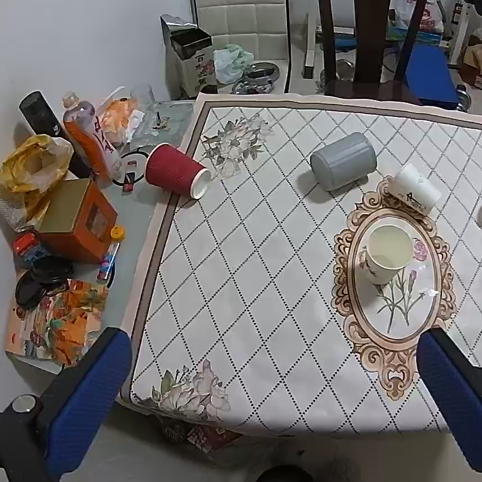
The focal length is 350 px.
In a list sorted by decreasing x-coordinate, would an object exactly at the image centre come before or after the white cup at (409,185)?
after
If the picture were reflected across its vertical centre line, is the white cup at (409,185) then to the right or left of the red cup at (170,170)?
left
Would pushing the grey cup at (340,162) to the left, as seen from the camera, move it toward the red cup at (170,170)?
yes
